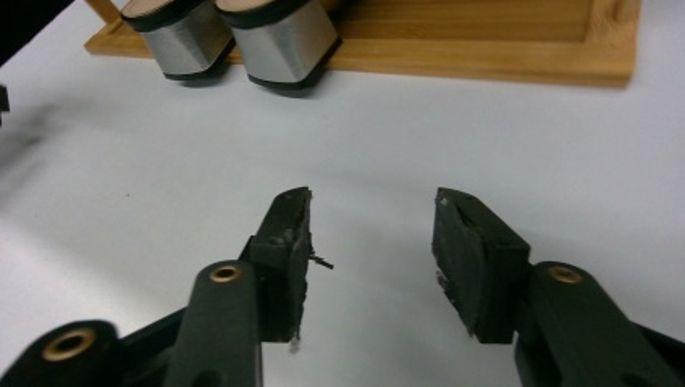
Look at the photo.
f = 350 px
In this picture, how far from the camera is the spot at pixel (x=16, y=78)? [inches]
16.8 inches
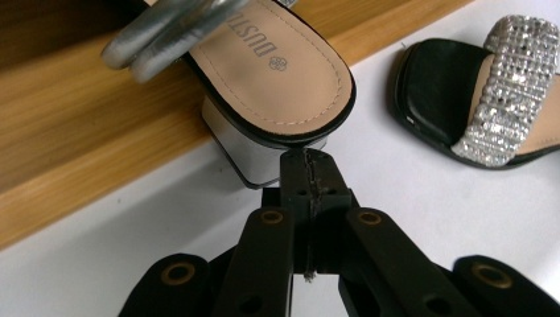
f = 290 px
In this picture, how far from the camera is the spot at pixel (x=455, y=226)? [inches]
6.9 inches
